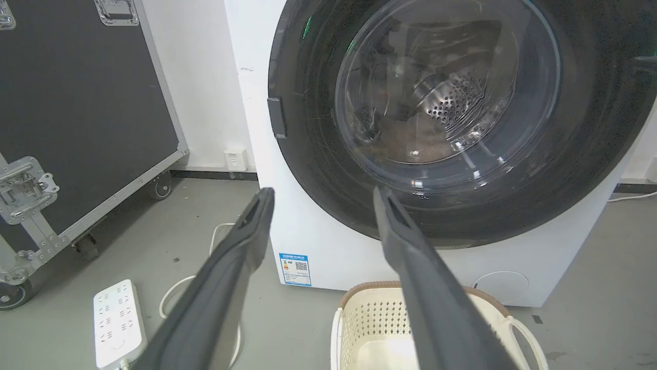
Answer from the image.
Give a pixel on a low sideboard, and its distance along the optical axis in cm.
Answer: No low sideboard in this image.
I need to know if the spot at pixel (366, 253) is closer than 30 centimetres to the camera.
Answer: No.
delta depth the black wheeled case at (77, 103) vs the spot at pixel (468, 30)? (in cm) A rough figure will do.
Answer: 35 centimetres.
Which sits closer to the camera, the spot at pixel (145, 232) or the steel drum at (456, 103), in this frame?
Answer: The steel drum at (456, 103).
